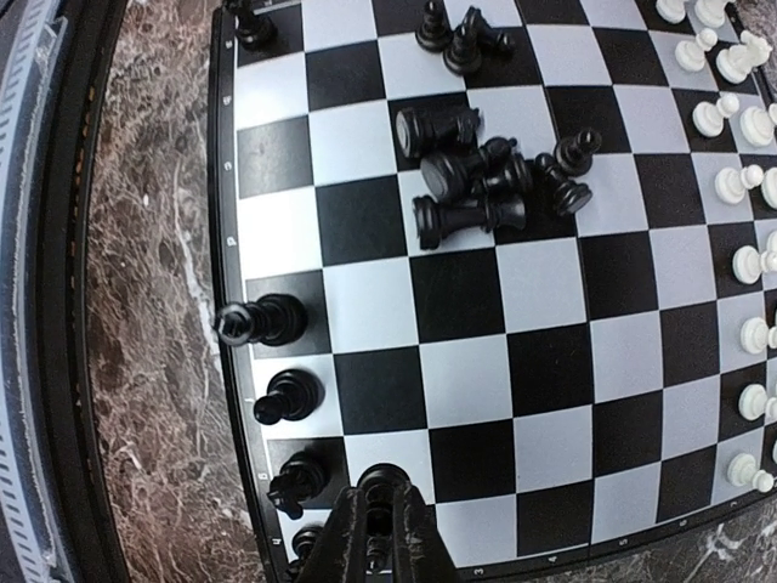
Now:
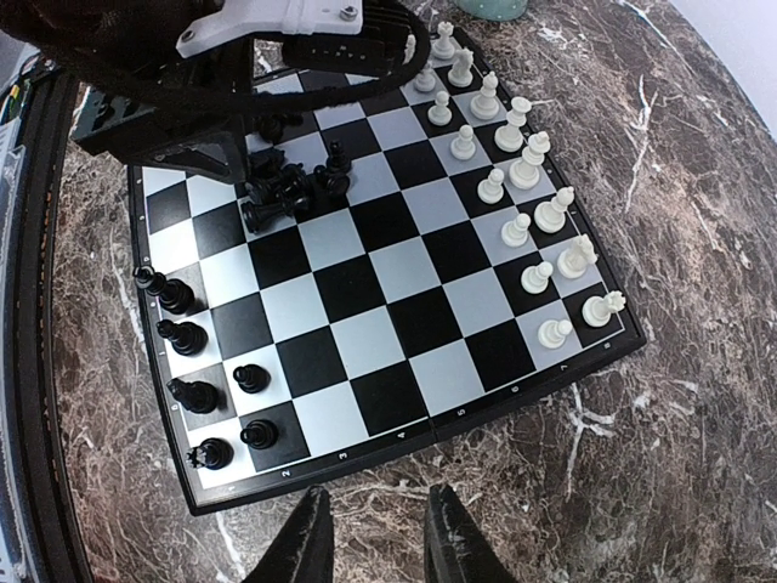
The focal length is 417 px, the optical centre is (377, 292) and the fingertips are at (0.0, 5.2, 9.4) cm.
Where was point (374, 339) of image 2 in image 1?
[563, 446]
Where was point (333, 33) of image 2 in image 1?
out of view
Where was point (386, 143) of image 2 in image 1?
[637, 139]
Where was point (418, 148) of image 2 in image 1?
[676, 164]
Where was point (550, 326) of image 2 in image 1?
[746, 464]
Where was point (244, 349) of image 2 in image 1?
[378, 427]
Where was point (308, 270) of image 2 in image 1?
[501, 329]
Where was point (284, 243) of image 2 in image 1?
[470, 274]
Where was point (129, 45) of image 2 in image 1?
out of view
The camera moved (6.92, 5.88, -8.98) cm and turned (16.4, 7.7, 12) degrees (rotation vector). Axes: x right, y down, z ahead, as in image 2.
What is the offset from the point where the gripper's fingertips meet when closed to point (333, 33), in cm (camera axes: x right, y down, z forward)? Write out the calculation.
Match in image 1: out of view, so can't triangulate
Depth by eye ≈ 14.1 cm
Right of the camera ≈ -1.7 cm
Down from the camera ≈ -10.1 cm
Offset = (right, down, depth) - fingertips = (-1.7, -10.1, 14.1) - (0.0, 5.2, 9.4) = (-1.7, -15.3, 4.7) cm
Between the fingers? no
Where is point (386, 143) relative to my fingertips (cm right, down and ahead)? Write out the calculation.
Match in image 1: (637, 139)
Lens distortion: too large to triangulate
Depth by eye ≈ 25.5 cm
Right of the camera ≈ 0.6 cm
Down from the camera ≈ -9.5 cm
Offset = (right, down, depth) - fingertips = (0.6, -9.5, 25.5) - (0.0, 5.2, 9.4) = (0.6, -14.7, 16.1) cm
Between the fingers? no
